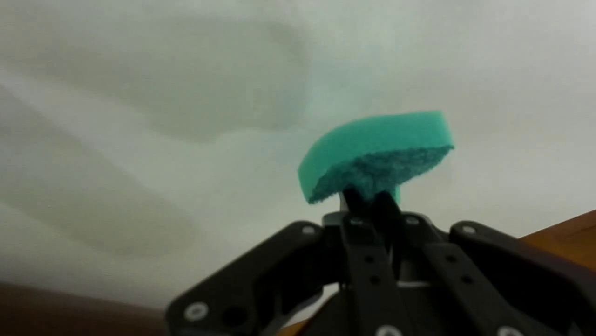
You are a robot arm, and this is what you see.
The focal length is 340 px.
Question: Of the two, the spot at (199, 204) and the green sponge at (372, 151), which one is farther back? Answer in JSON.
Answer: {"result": "spot at (199, 204)"}

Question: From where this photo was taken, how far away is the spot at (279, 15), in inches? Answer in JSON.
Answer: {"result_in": 5.6}

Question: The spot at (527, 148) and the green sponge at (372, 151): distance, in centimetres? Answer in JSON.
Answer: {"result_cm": 14.7}

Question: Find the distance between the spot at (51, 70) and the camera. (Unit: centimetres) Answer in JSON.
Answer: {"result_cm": 15.8}

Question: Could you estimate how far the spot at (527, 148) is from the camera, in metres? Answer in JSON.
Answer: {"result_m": 0.219}

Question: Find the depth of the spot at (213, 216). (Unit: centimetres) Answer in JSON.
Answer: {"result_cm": 26.0}

